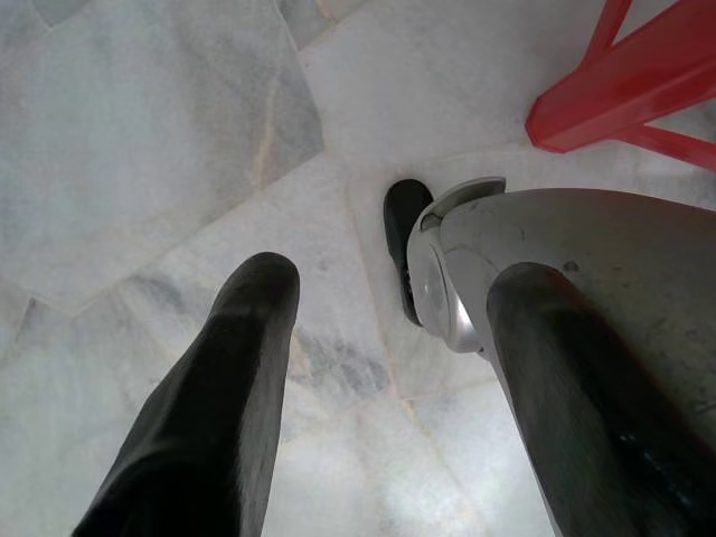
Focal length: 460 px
How far from the camera would you say the spot at column 697, row 181 is? Report lengths in cm.
60.3 cm
Estimate depth: the spot at column 384, row 260. Report lengths in cm.
62.6 cm
Depth of the spot at column 365, row 242 from the viewer? Report lengths in cm.
62.4 cm
